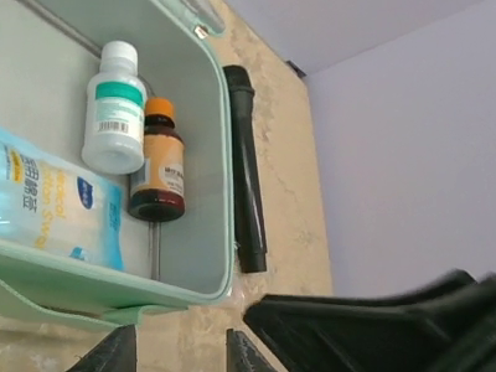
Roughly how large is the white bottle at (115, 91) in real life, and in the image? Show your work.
Physical span ~ 10.4 cm
Edges: (112, 172), (117, 41)
Span in pixels = sqrt((117 - 112)**2 + (172 - 41)**2) = 131 px
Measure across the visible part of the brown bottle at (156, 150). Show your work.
Physical span ~ 10.4 cm
Edges: (156, 98), (156, 221)
Span in pixels = 221 - 98 = 123 px
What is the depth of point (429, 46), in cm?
76.2
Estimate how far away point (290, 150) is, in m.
0.73
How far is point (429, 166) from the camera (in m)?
0.73
